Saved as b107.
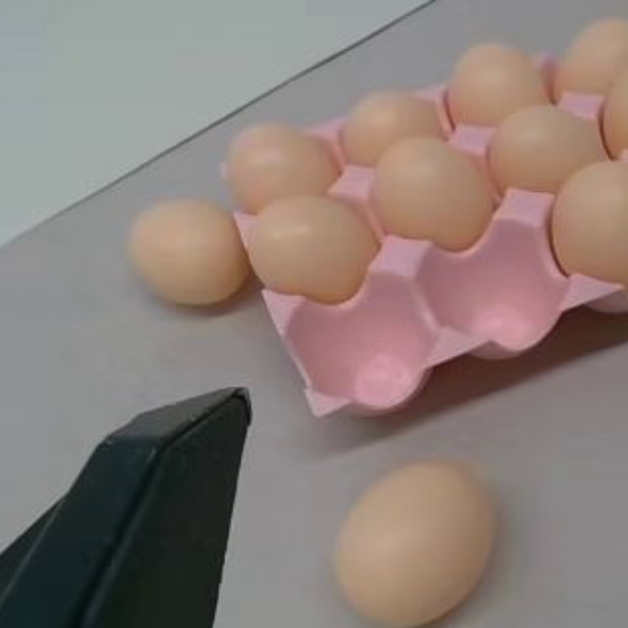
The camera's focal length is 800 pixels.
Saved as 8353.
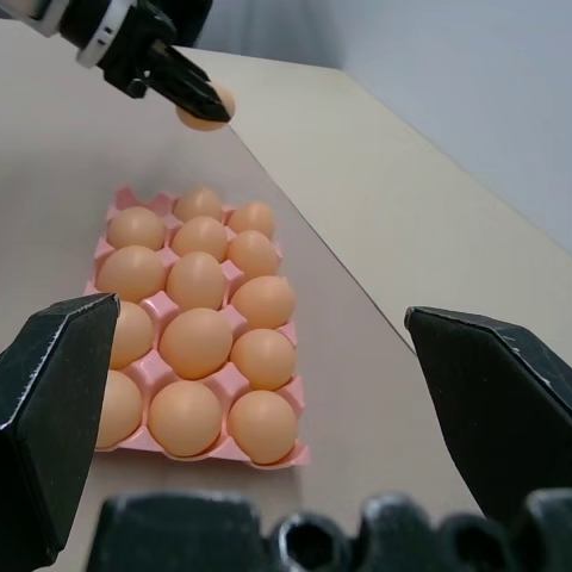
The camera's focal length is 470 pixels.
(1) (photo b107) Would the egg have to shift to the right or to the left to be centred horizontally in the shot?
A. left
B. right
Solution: A
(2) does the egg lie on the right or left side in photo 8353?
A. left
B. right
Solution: A
